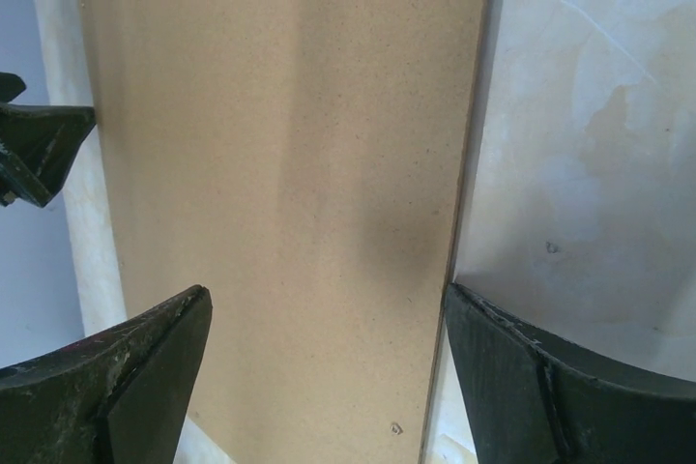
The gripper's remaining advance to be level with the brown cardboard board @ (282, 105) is 0.081 meters.
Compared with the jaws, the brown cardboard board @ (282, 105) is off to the left.
